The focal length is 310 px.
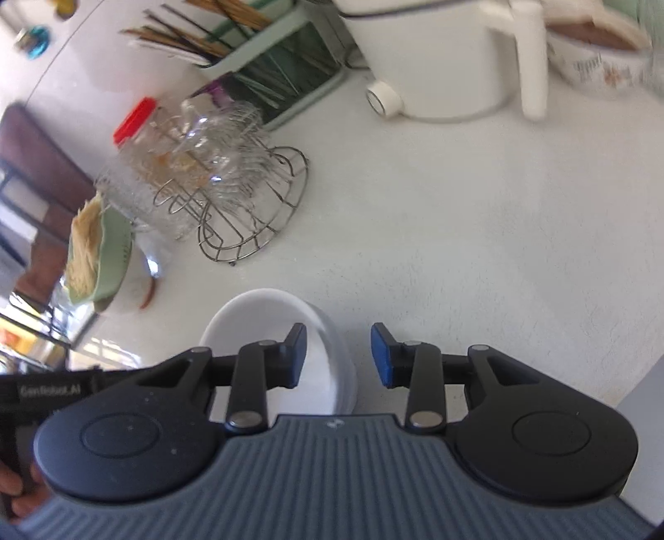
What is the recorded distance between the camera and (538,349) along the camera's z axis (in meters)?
0.161

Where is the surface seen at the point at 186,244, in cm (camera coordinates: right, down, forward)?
(-21.0, -1.7, 39.1)

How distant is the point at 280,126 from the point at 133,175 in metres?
0.222

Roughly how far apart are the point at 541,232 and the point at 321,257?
187 millimetres

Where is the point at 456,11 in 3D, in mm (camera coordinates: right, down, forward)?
(92, -190, 167)

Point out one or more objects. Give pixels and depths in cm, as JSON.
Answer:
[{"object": "utensil holder", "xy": [265, 78], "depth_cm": 35.9}]

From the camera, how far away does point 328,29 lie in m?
0.374

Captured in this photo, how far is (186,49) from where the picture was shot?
0.287m

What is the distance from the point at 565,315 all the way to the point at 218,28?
48.3 cm

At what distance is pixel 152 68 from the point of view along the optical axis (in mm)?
350

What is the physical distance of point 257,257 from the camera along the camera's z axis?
31.2 centimetres

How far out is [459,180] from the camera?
246 millimetres

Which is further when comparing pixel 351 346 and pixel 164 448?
pixel 351 346

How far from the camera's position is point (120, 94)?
13.86 inches

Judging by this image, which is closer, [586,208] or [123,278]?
[586,208]

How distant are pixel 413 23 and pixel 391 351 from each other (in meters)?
0.238

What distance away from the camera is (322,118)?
0.381m

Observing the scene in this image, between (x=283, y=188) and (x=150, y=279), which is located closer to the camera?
(x=283, y=188)
